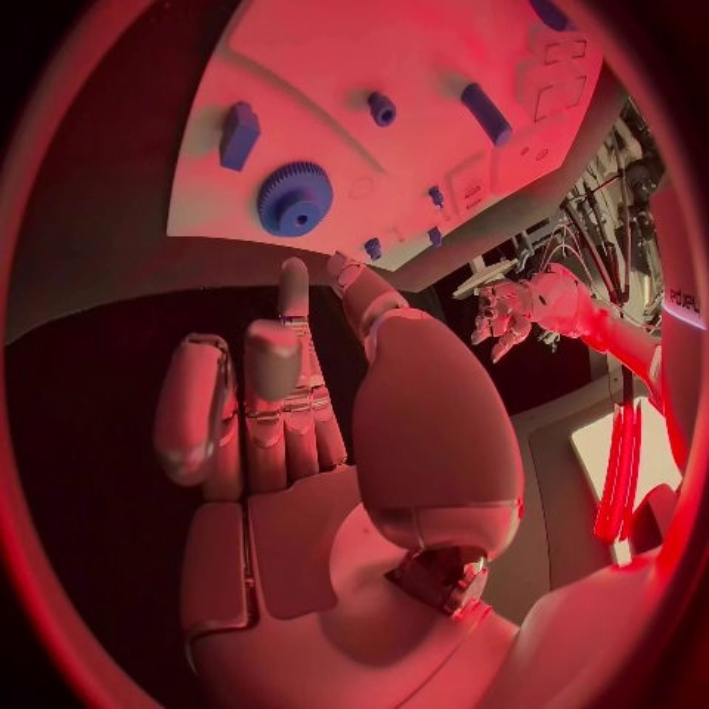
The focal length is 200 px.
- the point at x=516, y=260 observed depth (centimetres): 112.3
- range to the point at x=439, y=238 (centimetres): 28.9
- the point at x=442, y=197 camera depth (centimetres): 19.2
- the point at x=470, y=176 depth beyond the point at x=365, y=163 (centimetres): 3.6
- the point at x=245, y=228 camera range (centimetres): 14.8
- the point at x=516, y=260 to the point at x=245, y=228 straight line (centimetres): 173.5
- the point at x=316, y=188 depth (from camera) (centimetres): 12.8
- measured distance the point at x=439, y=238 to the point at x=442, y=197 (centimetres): 10.5
